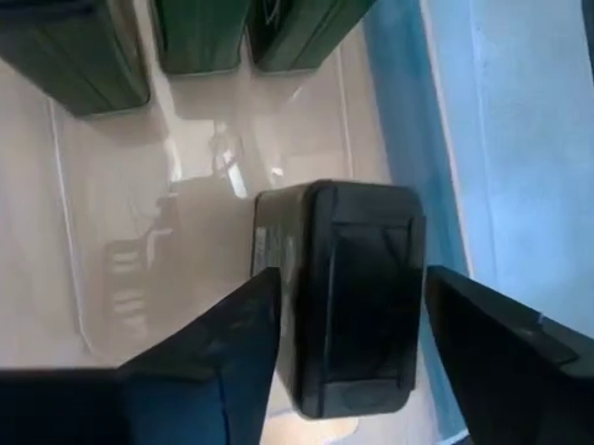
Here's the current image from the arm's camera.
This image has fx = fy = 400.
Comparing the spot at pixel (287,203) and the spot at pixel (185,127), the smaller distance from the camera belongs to the spot at pixel (287,203).
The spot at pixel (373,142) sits 183 mm from the camera.
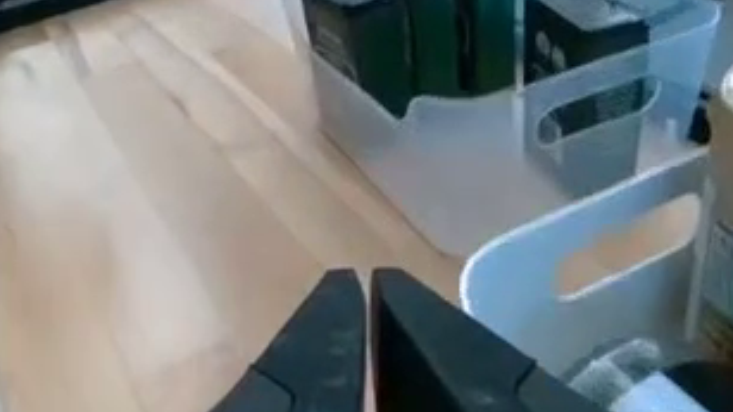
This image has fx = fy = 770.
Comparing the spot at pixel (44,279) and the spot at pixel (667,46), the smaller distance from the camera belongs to the spot at pixel (667,46).
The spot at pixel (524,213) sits 326 mm from the camera.
